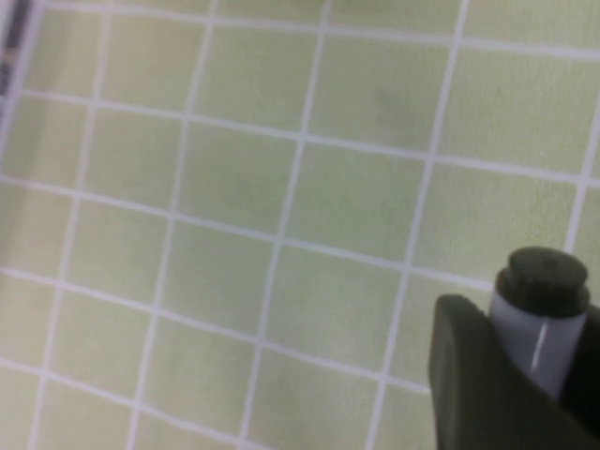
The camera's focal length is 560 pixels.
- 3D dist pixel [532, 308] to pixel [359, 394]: 11.6 centimeters.
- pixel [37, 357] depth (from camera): 25.3 centimeters.
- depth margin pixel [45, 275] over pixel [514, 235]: 6.6 centimeters.
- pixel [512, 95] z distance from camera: 19.0 centimeters.
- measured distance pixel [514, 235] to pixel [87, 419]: 18.7 centimeters.
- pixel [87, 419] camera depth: 24.4 centimeters.
